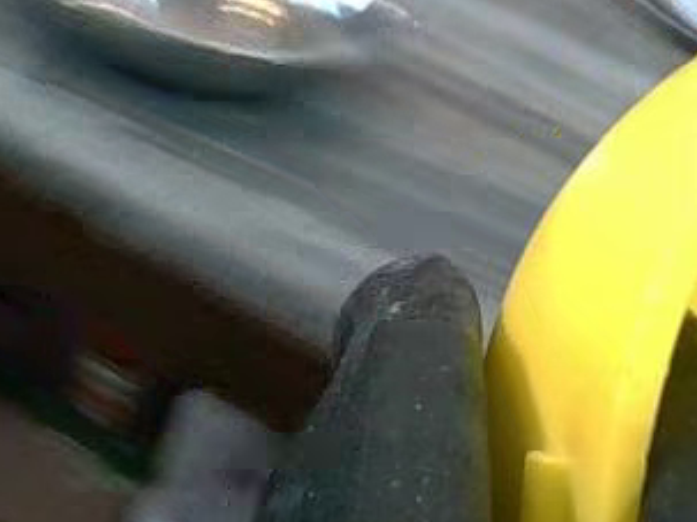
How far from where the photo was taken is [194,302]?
26.1 centimetres

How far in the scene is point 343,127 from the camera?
33.3 cm

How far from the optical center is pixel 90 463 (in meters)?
1.06

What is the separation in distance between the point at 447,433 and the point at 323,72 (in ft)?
0.88

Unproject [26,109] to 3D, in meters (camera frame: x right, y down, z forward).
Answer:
(-0.093, -0.045, 0.277)

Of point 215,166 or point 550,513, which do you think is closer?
point 550,513

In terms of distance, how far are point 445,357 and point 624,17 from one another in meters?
0.56

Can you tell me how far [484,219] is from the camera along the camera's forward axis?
0.32 metres

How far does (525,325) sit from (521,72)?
384 millimetres

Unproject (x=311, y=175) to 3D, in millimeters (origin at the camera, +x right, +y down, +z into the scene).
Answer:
(-12, -28, 302)

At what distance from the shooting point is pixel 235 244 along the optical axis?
0.26 m

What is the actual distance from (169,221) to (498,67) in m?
0.23

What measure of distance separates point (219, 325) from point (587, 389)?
205mm

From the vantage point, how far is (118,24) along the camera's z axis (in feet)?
0.91

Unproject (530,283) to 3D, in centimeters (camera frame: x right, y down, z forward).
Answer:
(1.5, 0.2, 7.8)

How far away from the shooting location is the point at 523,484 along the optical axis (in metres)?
0.07

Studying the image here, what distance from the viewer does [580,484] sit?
0.06 meters

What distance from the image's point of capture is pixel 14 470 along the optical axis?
3.338ft

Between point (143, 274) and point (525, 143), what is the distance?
18.2 cm
